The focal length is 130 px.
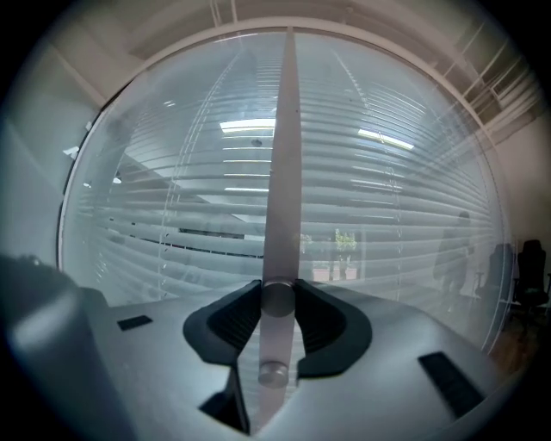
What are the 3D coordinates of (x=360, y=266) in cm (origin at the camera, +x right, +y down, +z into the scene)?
(10.7, 6.1, 14.4)

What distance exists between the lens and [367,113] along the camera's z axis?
17.1cm

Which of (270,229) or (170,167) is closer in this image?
(270,229)

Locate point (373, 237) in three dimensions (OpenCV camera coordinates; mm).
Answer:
(128, 24, 148)

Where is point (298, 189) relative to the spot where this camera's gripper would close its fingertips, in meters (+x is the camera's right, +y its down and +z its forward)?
(0.029, -0.082, 0.020)

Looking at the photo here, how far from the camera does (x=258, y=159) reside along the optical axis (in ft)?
0.57

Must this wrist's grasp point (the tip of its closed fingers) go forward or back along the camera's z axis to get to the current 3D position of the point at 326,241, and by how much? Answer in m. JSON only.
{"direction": "forward", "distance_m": 0.044}

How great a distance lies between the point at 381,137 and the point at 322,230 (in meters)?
0.21

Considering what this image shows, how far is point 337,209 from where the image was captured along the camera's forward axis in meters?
0.15

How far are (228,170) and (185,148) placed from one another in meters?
0.10

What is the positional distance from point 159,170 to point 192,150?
70 mm

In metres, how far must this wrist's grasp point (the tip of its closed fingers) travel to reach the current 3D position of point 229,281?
0.07

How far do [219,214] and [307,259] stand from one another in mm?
122

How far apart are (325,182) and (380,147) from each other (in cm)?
13.4

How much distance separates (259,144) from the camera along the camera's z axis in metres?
0.18

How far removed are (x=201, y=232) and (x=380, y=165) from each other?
0.28 meters

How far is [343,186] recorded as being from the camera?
15.7 cm

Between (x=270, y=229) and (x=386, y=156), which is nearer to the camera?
(x=270, y=229)

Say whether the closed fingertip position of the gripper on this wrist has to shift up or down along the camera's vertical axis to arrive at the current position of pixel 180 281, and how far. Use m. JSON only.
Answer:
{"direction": "down", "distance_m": 0.033}

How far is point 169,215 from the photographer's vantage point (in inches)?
6.32

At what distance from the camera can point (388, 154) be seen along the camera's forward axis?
16.4 centimetres

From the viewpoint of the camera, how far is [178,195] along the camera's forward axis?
0.542ft

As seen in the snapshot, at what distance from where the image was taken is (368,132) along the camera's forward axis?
17.1cm

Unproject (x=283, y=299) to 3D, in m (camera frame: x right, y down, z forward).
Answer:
(0.005, 0.057, 0.084)

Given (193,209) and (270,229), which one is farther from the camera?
(193,209)
